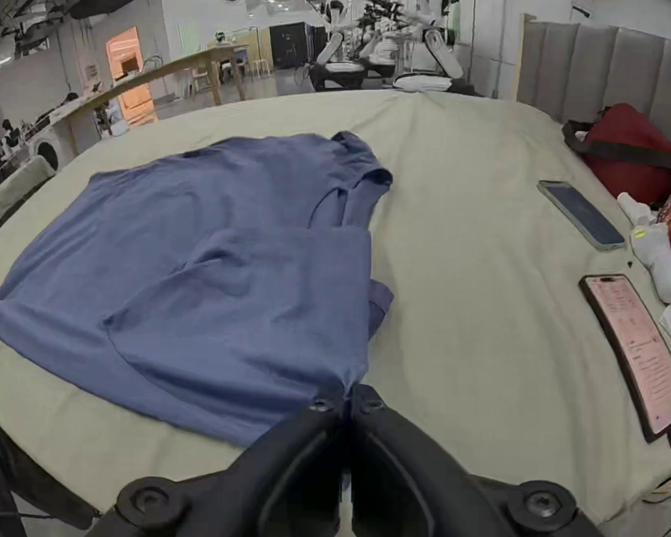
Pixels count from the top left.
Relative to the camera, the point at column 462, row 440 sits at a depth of 127 mm.
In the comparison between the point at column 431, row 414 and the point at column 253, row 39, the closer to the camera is the point at column 431, row 414.
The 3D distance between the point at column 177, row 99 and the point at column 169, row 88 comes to 429 mm.
